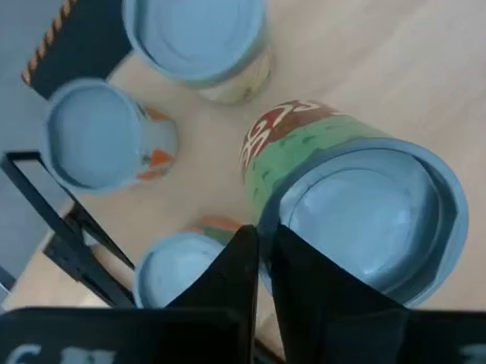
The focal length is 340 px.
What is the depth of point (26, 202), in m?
1.388
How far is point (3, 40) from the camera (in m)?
1.365
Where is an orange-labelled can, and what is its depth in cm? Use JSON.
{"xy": [96, 133], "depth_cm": 20.3}
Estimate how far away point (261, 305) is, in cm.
37.6
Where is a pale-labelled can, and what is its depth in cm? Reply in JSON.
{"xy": [195, 34], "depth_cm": 15.9}
